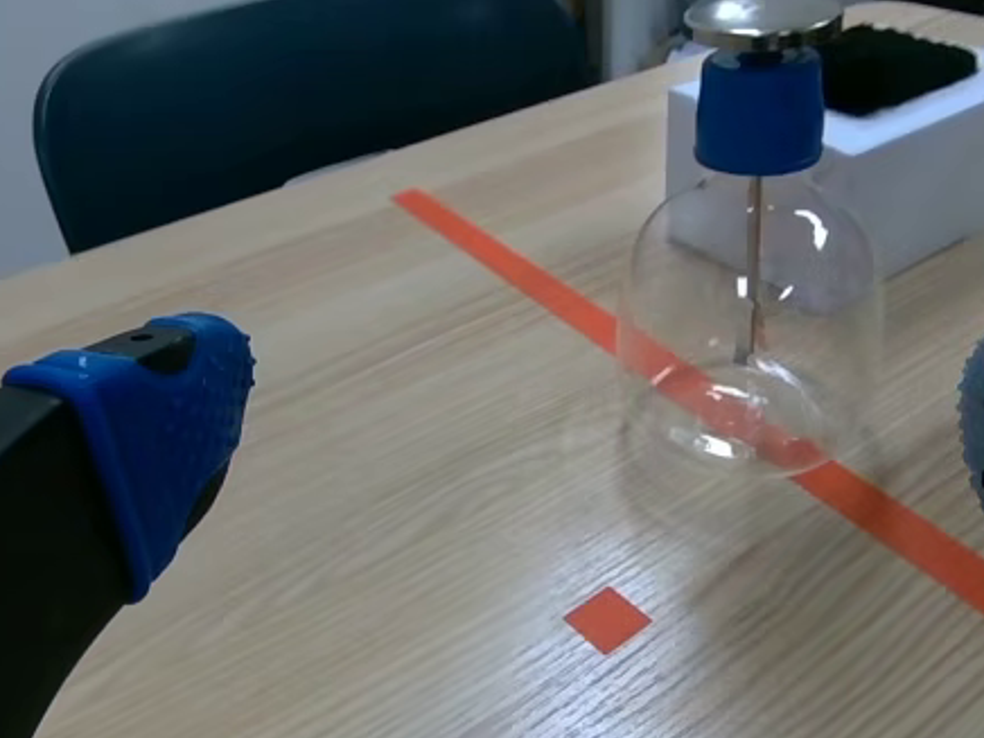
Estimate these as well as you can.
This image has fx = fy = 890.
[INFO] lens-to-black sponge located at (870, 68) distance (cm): 41.0
